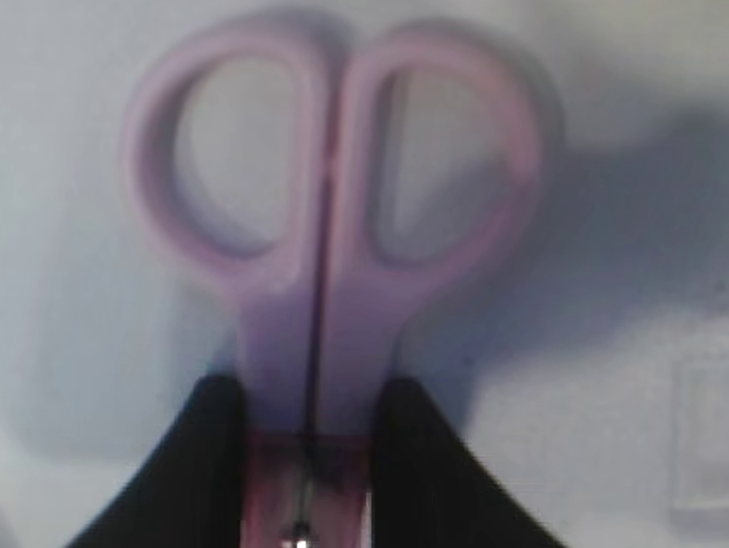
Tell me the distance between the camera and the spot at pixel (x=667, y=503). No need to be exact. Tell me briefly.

About 13 cm from the camera.

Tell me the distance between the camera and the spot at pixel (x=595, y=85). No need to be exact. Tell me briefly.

About 11 cm from the camera.

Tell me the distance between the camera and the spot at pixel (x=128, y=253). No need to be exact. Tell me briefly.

About 11 cm from the camera.

